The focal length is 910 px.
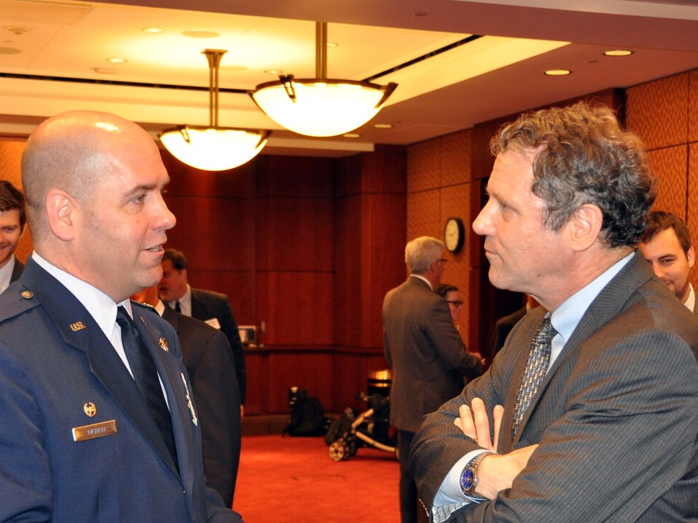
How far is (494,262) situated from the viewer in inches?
77.9

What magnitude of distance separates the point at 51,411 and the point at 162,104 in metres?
7.78

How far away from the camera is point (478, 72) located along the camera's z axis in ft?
22.2

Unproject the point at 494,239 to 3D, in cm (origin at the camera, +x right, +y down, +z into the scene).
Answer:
(31, -5, 198)

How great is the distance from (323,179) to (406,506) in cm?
628

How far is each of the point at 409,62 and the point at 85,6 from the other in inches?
109

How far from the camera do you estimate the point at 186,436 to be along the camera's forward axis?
1931 mm

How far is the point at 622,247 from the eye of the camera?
190 cm

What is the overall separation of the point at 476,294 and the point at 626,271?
7375 millimetres

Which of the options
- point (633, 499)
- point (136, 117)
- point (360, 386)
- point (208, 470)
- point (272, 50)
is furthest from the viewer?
point (360, 386)

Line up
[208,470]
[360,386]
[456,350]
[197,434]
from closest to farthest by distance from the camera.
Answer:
1. [197,434]
2. [208,470]
3. [456,350]
4. [360,386]

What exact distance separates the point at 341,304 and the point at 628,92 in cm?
501

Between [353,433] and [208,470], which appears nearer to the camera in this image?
[208,470]

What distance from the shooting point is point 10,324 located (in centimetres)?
169

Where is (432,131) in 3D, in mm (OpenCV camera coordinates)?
(890, -1393, 9770)

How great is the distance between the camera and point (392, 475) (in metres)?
8.48

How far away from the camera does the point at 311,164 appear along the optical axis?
1145 centimetres

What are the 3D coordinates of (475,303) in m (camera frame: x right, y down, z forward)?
(1.28, 0.42, 9.22)

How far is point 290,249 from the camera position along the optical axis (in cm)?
1139

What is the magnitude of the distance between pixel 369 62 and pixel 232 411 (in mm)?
4892

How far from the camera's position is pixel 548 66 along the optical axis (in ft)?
21.2

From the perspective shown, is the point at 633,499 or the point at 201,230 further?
the point at 201,230
